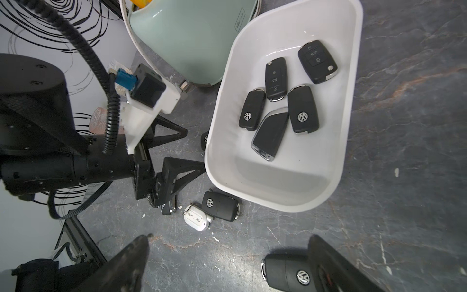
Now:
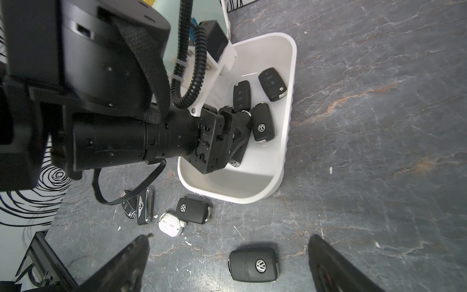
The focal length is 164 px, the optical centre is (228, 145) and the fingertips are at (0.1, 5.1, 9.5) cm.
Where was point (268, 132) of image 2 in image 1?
[311, 122]
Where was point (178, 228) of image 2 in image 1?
[204, 223]
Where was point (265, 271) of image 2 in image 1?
[309, 284]
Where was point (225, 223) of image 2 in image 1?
[257, 222]
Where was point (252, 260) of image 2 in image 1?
[293, 269]
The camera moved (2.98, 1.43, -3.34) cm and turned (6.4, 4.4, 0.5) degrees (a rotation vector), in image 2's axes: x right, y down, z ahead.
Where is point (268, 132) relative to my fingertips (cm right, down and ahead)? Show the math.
Match in image 1: (311, 122)
Lens distortion: small
Without the rotation = (311, 122) rotated by (-6.4, -4.4, -0.5) degrees = (295, 140)
Parallax in x = 295 - 268 = 27 px
Pixels from centre = 295 - 228 = 67 px
Depth = (focal length * move right - pixels from centre * move ahead) / parallax = (164 * 2.98 - 67 * (-3.34)) / 27 = (488.72 - (-223.78)) / 27 = 712.5 / 27 = 26.4 cm
Right of the camera: about 6.4 cm
Down from the camera: about -1.9 cm
Offset = (right, down, depth) - fingertips = (6.4, -1.9, 26.4) - (0.1, 5.1, 9.5) = (6.3, -7.0, 16.9) cm
Would closing now pinch that exact spot? no
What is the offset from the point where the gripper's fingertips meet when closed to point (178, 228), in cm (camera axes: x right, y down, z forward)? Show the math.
Match in image 1: (204, 223)
Lens distortion: small
Without the rotation = (204, 223) rotated by (-6.4, -4.4, -0.5) degrees = (190, 249)
Parallax in y = 249 - 228 = 21 px
Pixels from centre = 249 - 145 = 104 px
Depth = (focal length * move down - pixels from centre * move ahead) / parallax = (164 * 1.43 - 104 * (-3.34)) / 21 = (234.52 - (-347.36)) / 21 = 581.88 / 21 = 27.7 cm
Right of the camera: about -8.5 cm
Down from the camera: about 13.1 cm
Offset = (right, down, depth) - fingertips = (-8.5, 13.1, 27.7) - (0.1, 5.1, 9.5) = (-8.6, 8.0, 18.2) cm
Would closing now pinch that exact spot? no
